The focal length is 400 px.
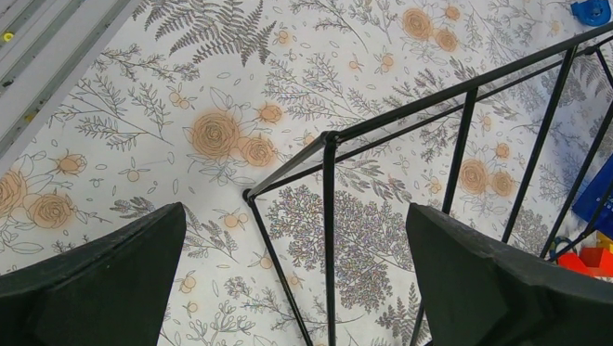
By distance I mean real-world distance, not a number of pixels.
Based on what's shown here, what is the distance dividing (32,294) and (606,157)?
0.628m

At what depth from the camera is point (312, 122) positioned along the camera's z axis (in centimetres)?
38.8

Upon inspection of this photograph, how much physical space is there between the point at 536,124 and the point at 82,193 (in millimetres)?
496

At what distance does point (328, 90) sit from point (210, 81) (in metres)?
0.116

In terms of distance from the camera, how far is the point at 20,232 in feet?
0.970

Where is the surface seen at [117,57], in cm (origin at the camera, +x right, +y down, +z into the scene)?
(-16.4, -10.0, 33.9)

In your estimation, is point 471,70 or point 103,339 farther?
point 471,70

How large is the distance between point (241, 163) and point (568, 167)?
15.90 inches

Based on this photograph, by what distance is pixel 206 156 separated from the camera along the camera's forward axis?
0.350 meters

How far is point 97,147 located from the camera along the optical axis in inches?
12.69

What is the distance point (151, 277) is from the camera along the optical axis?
0.117 m

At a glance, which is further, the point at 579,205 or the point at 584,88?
the point at 584,88

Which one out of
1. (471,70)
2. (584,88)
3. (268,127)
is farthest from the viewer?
(584,88)

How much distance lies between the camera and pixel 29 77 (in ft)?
1.085

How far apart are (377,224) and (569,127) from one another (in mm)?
306

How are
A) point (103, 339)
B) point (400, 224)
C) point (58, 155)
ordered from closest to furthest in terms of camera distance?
1. point (103, 339)
2. point (58, 155)
3. point (400, 224)

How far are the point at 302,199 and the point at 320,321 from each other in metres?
0.110

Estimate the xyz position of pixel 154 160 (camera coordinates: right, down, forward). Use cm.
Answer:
(-12.9, -1.0, 33.6)

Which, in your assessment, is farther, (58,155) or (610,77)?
(610,77)

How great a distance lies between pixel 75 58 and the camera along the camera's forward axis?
0.339 meters

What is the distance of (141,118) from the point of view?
1.107 ft

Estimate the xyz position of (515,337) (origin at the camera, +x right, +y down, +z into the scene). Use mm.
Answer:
(40, 32, 78)

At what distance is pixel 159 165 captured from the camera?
336 mm
